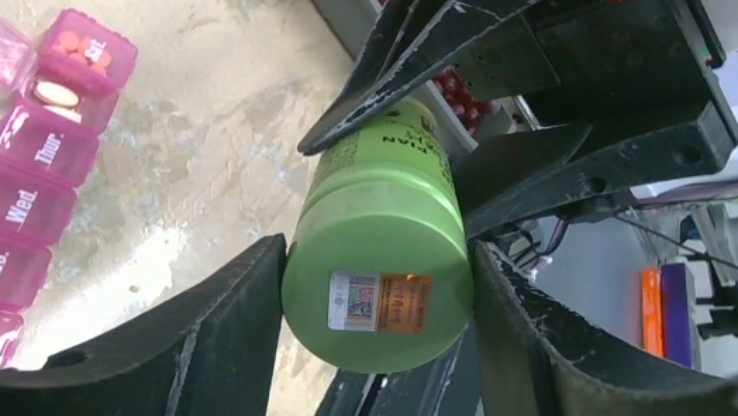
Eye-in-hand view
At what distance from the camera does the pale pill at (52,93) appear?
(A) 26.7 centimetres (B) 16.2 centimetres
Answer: A
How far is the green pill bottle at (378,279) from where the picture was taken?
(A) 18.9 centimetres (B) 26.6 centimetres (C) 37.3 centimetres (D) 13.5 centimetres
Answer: D
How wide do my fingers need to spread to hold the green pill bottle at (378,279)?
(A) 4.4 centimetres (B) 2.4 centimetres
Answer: A
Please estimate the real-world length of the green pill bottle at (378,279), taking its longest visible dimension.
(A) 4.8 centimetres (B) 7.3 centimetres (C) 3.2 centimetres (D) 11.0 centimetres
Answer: B
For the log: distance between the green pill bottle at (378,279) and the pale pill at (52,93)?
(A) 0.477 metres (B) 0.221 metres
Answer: B
